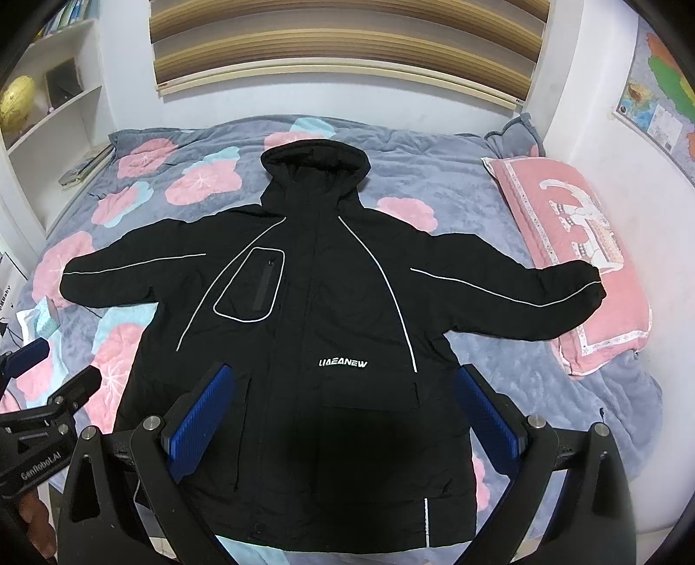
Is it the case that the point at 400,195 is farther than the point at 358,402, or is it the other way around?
the point at 400,195

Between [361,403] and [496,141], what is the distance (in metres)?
1.031

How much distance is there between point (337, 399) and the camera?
1.204 feet

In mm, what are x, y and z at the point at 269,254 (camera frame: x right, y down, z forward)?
(-153, -72, 525)

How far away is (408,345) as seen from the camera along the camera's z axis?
425 millimetres

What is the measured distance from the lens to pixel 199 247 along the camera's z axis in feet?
1.698

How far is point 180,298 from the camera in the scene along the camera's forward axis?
1.461 feet

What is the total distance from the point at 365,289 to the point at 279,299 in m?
0.158

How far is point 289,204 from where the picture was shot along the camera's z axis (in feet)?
1.935

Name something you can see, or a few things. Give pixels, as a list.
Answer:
- pink pillow [621,300]

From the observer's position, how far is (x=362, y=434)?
33.3 centimetres

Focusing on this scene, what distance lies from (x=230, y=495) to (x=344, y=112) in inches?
43.67

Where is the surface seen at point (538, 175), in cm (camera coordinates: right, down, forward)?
(62.4, -37.0, 63.7)

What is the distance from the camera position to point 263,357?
0.406m

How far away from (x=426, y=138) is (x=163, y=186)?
0.912 m

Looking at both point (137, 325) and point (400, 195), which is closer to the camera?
point (137, 325)

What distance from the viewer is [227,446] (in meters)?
0.311
